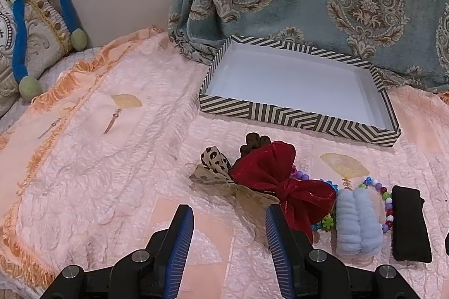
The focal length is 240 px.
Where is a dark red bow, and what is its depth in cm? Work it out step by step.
Location: (265, 168)
Opposite edges: (250, 152), (326, 215)
Size in pixels = sqrt((326 - 250)^2 + (215 - 152)^2) = 99 px
Physical size ≈ 9.6 cm
Distance from the camera = focal length * physical size / size in pixels = 240 * 9.6 / 99 = 23.3 cm
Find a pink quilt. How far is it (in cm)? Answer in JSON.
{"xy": [93, 170], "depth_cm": 27.6}
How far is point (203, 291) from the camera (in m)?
0.20
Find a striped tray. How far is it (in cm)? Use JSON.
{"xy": [218, 105], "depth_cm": 35.4}
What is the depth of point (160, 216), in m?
0.24
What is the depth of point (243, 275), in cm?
20.6
